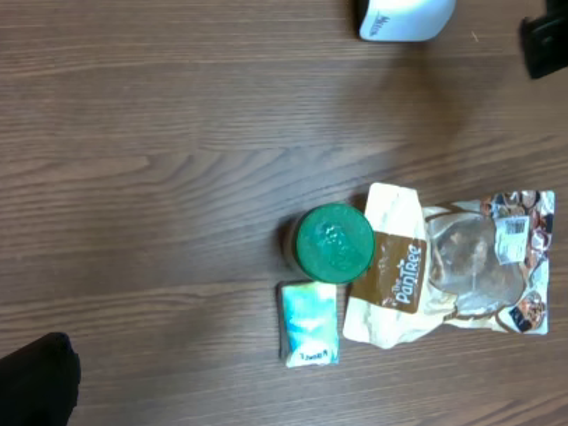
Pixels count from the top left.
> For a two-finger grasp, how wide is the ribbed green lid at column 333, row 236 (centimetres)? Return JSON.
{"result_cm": 6.5}
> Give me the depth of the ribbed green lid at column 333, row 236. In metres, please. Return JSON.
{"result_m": 0.370}
